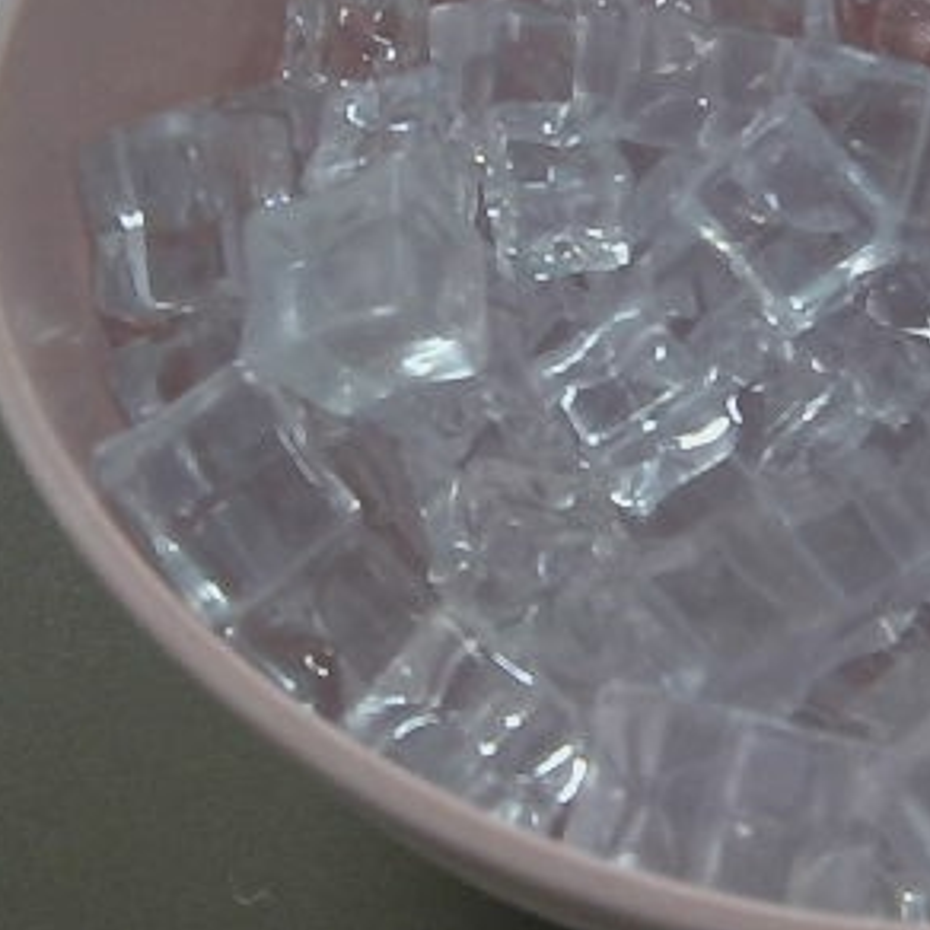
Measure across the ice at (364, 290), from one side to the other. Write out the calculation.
True size ~ 2.7 cm
Edges: (330, 189), (397, 389)
Size in the image = sqrt((397 - 330)**2 + (389 - 189)**2) = 211 px
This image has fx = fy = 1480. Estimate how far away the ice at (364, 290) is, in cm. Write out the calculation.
Depth = focal length * true size / size in the image = 1480 * 2.7 / 211 = 18.9 cm
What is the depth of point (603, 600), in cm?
16.8
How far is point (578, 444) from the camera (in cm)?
18.5
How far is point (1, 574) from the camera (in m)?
0.233
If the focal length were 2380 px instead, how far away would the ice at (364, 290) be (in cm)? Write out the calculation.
Depth = focal length * true size / size in the image = 2380 * 2.7 / 211 = 30.5 cm
